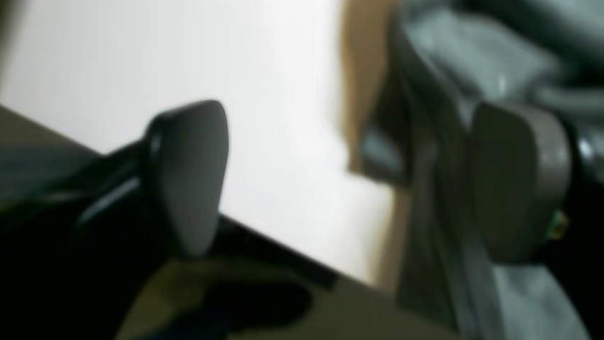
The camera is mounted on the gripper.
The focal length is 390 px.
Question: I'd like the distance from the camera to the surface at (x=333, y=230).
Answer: approx. 16.5 cm

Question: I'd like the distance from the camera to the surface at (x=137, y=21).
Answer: approx. 18.5 cm

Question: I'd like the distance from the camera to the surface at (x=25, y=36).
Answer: approx. 20.1 cm

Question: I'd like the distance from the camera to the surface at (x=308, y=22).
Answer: approx. 16.4 cm

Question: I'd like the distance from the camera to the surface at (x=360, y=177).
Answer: approx. 16.1 cm

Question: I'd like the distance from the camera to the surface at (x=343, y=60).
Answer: approx. 16.1 cm

